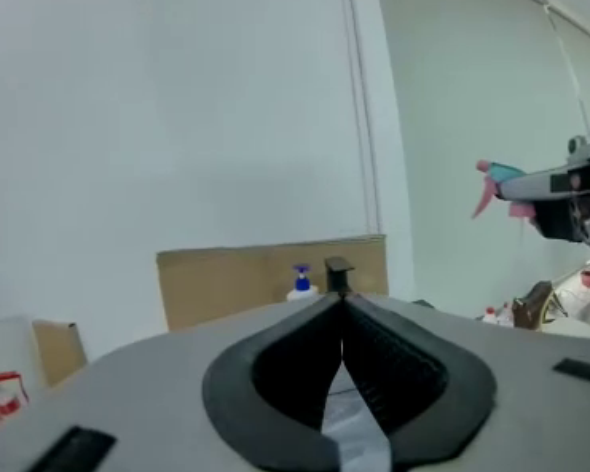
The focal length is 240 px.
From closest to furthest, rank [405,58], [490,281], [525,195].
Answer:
[525,195], [405,58], [490,281]

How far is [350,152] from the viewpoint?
640 mm

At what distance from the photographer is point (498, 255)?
2.882ft

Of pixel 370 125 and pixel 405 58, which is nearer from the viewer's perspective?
pixel 370 125

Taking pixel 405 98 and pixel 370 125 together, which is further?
pixel 405 98

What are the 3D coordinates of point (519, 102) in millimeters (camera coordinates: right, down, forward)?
(1176, -644, 796)

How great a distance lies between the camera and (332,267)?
0.554m

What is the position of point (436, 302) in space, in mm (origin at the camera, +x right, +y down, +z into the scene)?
(546, 291, 879)

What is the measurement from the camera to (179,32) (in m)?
0.570

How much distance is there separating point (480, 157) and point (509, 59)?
71.8 cm

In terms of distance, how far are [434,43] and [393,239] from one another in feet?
3.091

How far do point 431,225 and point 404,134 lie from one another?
371 millimetres

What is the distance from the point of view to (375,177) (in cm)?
63.9

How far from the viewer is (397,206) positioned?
2.123 ft

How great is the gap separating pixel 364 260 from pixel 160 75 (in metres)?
0.811

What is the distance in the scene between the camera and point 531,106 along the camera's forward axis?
802 millimetres

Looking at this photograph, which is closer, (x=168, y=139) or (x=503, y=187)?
(x=503, y=187)

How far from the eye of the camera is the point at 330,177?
64.8cm

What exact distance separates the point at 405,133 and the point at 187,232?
813mm

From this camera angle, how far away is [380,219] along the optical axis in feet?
2.140

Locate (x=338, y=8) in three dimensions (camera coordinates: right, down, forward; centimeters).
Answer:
(11.8, -75.1, 56.7)

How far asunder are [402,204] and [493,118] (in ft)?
2.531

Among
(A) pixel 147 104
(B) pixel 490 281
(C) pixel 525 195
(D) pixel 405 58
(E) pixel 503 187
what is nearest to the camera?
(C) pixel 525 195
